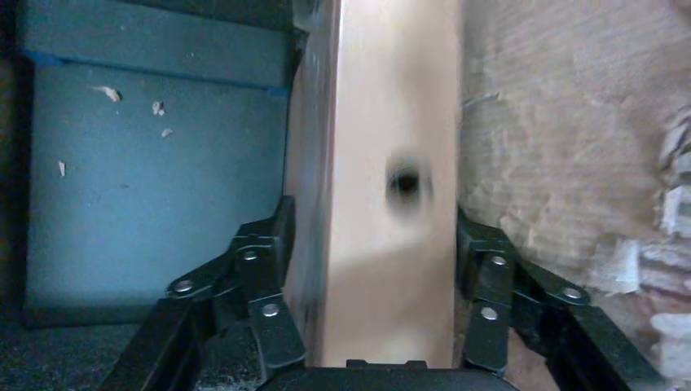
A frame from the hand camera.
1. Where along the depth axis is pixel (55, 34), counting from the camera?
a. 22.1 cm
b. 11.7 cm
a.
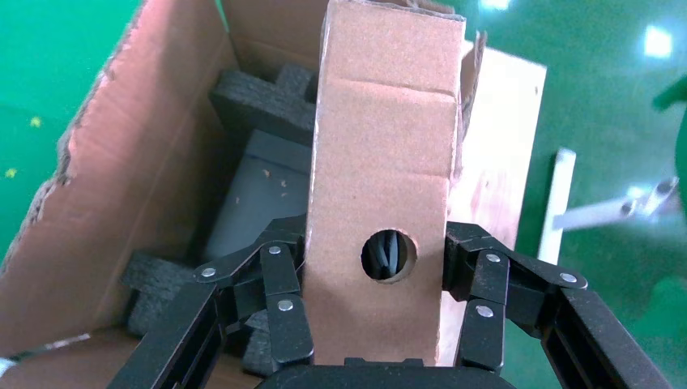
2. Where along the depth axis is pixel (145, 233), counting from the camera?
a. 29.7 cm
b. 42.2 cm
b.
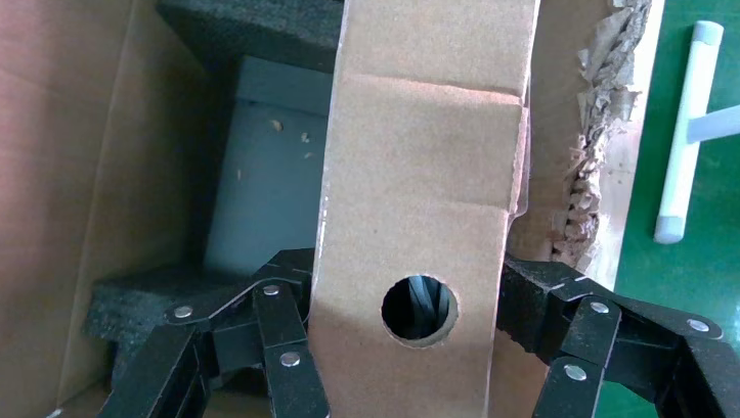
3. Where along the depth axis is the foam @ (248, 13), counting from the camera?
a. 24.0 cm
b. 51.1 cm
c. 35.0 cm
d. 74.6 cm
c.
